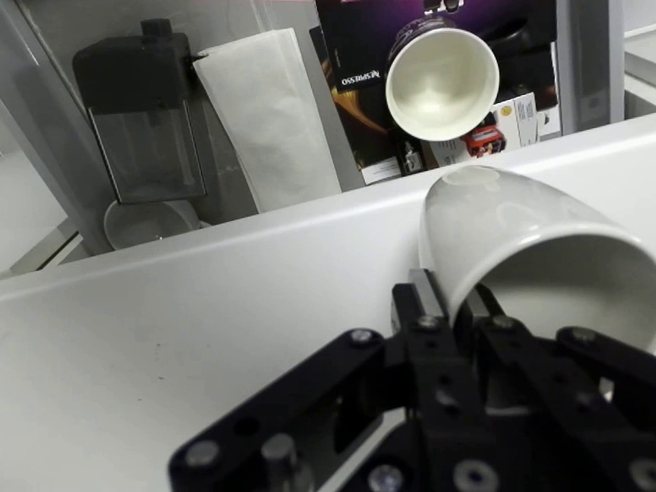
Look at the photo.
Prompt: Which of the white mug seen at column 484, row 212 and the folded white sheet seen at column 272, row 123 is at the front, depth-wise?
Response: The white mug

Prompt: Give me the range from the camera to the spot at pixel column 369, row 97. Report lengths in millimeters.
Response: 470 millimeters

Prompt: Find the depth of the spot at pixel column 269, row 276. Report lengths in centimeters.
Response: 35.5 centimeters

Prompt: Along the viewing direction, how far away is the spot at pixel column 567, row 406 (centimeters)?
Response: 8.5 centimeters

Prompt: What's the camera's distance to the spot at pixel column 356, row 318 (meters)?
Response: 0.371 meters

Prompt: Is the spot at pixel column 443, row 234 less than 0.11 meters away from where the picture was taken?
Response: No

